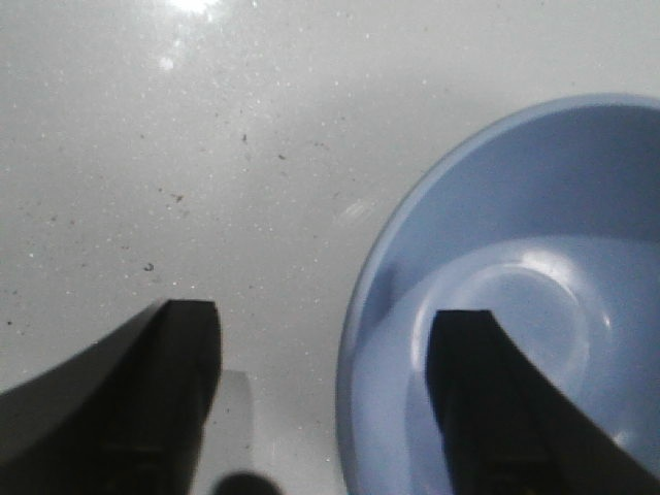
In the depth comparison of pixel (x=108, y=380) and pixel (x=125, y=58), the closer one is pixel (x=108, y=380).
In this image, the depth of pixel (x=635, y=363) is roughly 17cm.
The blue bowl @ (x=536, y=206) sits 16cm from the camera.
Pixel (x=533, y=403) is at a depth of 8cm.
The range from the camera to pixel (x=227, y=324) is 16cm.
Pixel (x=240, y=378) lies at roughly 16cm from the camera.
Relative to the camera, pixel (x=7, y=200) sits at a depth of 15cm.
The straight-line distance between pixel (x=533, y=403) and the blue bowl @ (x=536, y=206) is 9cm.
